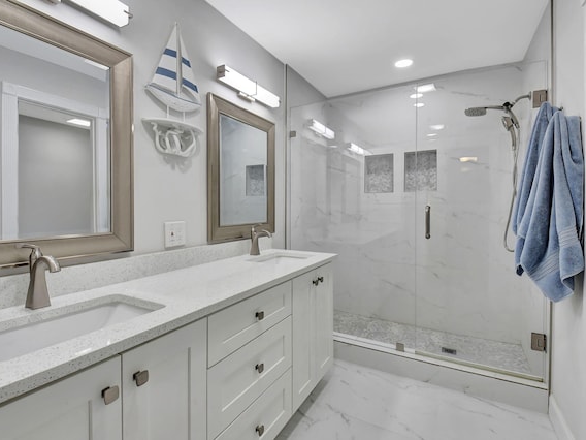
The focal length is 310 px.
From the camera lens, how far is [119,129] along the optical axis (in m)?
1.30

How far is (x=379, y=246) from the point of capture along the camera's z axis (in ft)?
9.26

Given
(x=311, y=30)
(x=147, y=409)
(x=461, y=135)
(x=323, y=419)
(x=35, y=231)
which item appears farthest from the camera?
(x=461, y=135)

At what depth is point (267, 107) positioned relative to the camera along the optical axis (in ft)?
7.81

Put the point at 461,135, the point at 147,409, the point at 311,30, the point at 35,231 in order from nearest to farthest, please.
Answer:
1. the point at 147,409
2. the point at 35,231
3. the point at 311,30
4. the point at 461,135

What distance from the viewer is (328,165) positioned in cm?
295

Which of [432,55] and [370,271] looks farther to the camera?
[370,271]

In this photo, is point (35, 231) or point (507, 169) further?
point (507, 169)

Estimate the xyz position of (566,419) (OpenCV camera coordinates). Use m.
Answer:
(1.34, 0.98, 1.52)

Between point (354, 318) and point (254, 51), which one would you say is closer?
point (254, 51)

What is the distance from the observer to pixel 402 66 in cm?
259

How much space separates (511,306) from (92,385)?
2749mm

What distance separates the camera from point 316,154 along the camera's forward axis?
2.90 meters

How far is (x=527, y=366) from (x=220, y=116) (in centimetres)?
258

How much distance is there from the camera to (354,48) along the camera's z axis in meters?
2.29

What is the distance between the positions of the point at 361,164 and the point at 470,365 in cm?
176

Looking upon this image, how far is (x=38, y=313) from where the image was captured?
93 centimetres

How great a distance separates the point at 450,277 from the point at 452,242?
0.30 meters

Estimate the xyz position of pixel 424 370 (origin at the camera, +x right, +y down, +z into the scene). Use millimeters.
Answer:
(893, 1020, 2096)

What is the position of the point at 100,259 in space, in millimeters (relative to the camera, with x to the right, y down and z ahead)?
(-798, 165, 1270)

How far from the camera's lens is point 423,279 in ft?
8.76

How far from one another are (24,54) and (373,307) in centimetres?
285

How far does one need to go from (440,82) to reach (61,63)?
2.45 meters
